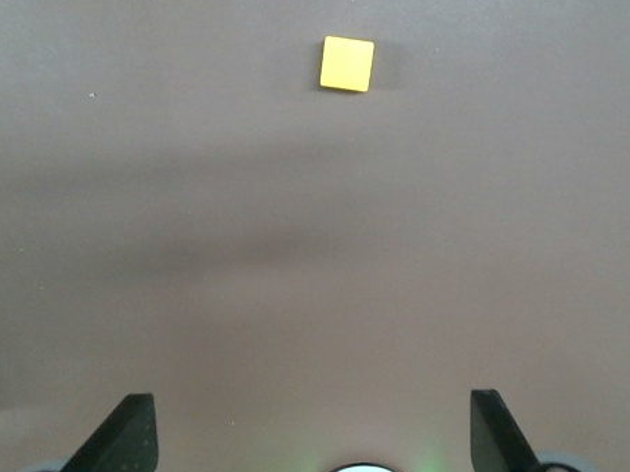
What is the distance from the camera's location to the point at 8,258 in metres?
0.684

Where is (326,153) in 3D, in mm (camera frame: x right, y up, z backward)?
(14, 95, -612)

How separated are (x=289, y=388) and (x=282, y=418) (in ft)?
0.158

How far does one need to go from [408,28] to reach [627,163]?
29.7 cm

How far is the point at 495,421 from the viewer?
0.422ft

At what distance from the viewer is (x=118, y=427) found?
5.28 inches

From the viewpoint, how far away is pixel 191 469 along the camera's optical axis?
0.769 metres

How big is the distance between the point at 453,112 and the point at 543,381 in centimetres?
37.1

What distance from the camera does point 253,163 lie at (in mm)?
622

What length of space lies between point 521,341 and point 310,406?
0.287 metres

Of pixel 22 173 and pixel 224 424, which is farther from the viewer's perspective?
pixel 224 424

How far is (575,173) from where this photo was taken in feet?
1.957

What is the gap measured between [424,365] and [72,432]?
1.600 feet

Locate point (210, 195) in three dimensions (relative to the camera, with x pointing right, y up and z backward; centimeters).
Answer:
(-12.2, 4.9, -63.8)

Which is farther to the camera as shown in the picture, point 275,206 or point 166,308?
point 166,308

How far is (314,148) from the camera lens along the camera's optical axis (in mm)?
611

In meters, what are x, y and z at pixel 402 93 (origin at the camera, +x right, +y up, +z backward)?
(0.098, 0.160, -0.583)

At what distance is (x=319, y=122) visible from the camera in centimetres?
60.1

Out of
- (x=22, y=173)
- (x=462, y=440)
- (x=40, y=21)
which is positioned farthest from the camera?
(x=462, y=440)

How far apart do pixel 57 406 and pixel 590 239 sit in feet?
2.372

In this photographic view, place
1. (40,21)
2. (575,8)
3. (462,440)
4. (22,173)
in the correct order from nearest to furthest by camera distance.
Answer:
(575,8)
(40,21)
(22,173)
(462,440)

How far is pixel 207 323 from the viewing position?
693 millimetres
